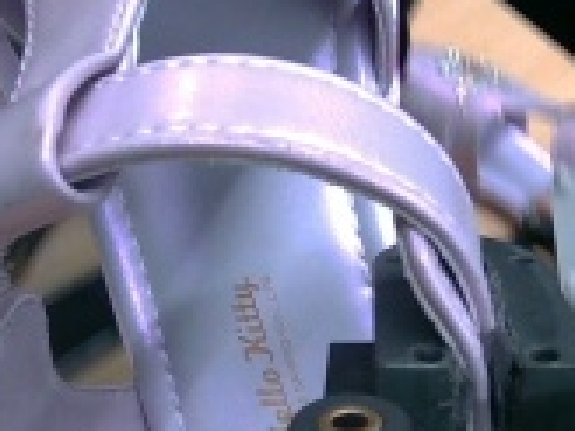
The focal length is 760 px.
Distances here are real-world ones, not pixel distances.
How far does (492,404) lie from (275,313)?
0.180 feet

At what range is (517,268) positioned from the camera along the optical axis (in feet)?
0.326

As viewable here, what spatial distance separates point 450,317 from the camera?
0.281ft

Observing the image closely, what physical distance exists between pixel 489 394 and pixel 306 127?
0.036 meters

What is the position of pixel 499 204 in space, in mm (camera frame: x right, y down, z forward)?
(106, -5, 371)

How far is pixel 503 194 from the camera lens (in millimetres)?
370

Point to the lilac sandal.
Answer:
(212, 348)

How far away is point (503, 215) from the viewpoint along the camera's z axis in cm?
37.2

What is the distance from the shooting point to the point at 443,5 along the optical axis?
1.673 ft

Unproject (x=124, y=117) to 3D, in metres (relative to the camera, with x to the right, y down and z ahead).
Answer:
(-0.016, -0.009, 0.077)

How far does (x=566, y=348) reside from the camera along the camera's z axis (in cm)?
7.9

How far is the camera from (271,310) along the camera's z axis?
5.23 inches

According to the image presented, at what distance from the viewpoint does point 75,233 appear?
32.2 centimetres
